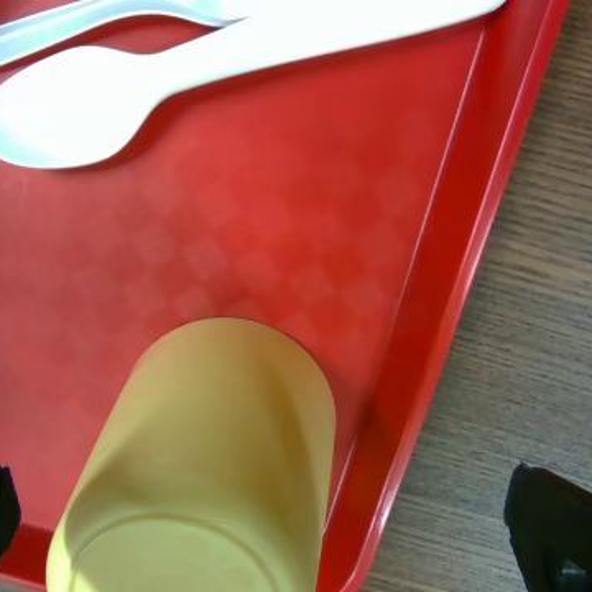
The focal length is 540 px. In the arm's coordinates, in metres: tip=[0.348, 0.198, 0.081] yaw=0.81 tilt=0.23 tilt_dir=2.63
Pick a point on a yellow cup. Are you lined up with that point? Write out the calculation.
Yellow cup: pixel (194, 515)
Spot straight below the gripper: (268, 417)
Gap right in the image ≈ -0.011 m
Gap up in the image ≈ -0.007 m
Image right, in the arm's axes = (cos(yaw), sin(yaw)) = (cos(0.81), sin(0.81)) = (0.689, 0.724)
Image up, in the arm's axes = (-sin(yaw), cos(yaw)) = (-0.724, 0.689)
Move = gap right × image right + gap up × image up = -0.011 × (0.689, 0.724) + (-0.007) × (-0.724, 0.689) = (-0.003, -0.013) m
New position = tip + move = (0.348, 0.198) + (-0.003, -0.013) = (0.345, 0.185) m
Distance to move = √((-0.003)² + (-0.013)²) = 0.013 m
Lined up (within 0.02 m)? 0.013 < 0.02, so yes
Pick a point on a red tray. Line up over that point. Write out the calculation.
Red tray: pixel (290, 208)
Spot straight below the gripper: (268, 417)
Gap right in the image ≈ 0.004 m
Gap up in the image ≈ 0.045 m
Image right, in the arm's axes = (cos(yaw), sin(yaw)) = (cos(0.81), sin(0.81)) = (0.689, 0.724)
Image up, in the arm's axes = (-sin(yaw), cos(yaw)) = (-0.724, 0.689)
Move = gap right × image right + gap up × image up = 0.004 × (0.689, 0.724) + 0.045 × (-0.724, 0.689) = (-0.030, 0.034) m
New position = tip + move = (0.348, 0.198) + (-0.030, 0.034) = (0.318, 0.232) m
Distance to move = √((-0.030)² + 0.034²) = 0.045 m
Lined up before the move (within 0.02 m)? 0.045 ≥ 0.02, so no
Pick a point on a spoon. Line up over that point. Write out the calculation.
Spoon: pixel (66, 112)
Spot straight below the gripper: (268, 417)
Gap right in the image ≈ -0.064 m
Gap up in the image ≈ 0.074 m
Image right, in the arm's axes = (cos(yaw), sin(yaw)) = (cos(0.81), sin(0.81)) = (0.689, 0.724)
Image up, in the arm's axes = (-sin(yaw), cos(yaw)) = (-0.724, 0.689)
Move = gap right × image right + gap up × image up = -0.064 × (0.689, 0.724) + 0.074 × (-0.724, 0.689) = (-0.098, 0.005) m
New position = tip + move = (0.348, 0.198) + (-0.098, 0.005) = (0.250, 0.203) m
Distance to move = √((-0.098)² + 0.005²) = 0.098 m
Lined up before the move (within 0.02 m)? 0.098 ≥ 0.02, so no
